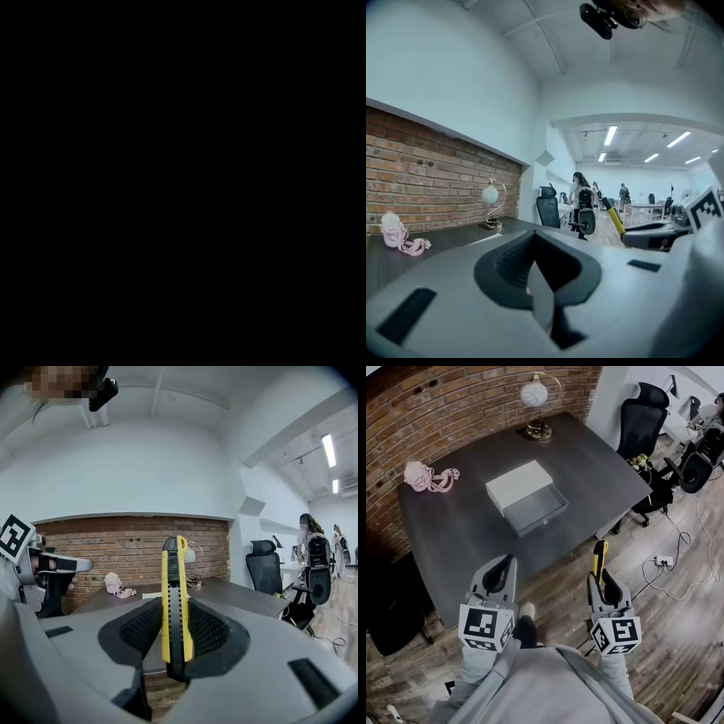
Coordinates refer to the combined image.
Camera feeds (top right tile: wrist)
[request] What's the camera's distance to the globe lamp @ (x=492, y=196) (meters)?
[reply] roughly 0.74 m
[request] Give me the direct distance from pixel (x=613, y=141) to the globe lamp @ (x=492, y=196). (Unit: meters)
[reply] roughly 4.74 m
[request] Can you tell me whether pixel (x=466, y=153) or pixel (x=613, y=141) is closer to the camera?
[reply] pixel (x=466, y=153)
